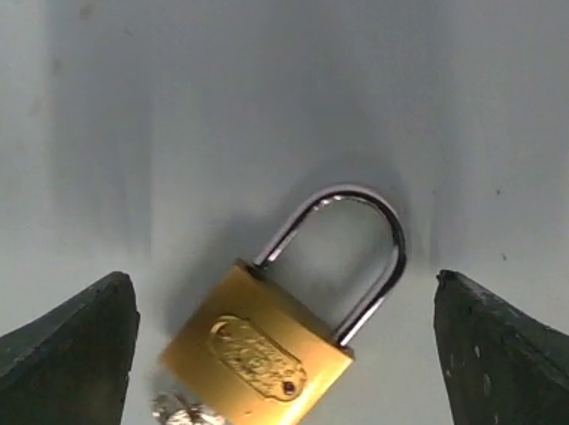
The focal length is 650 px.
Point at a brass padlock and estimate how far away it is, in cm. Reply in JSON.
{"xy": [257, 355], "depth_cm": 15.0}
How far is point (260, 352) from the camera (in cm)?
15.0
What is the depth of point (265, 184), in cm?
15.7
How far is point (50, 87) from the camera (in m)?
0.16
